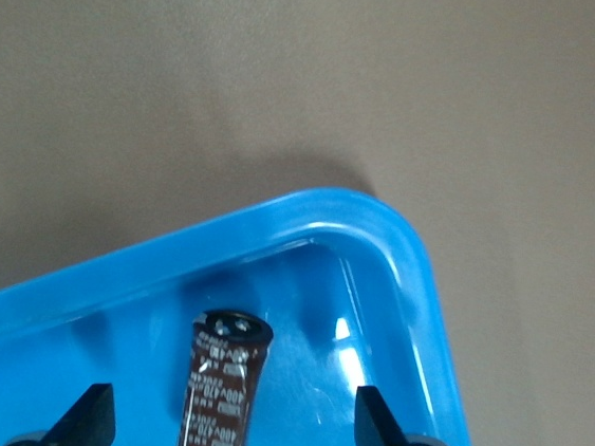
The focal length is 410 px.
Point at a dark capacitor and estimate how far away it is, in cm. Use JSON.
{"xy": [219, 403], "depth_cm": 14.4}
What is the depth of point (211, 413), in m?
0.145
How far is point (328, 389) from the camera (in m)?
0.175
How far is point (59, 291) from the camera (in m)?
0.130
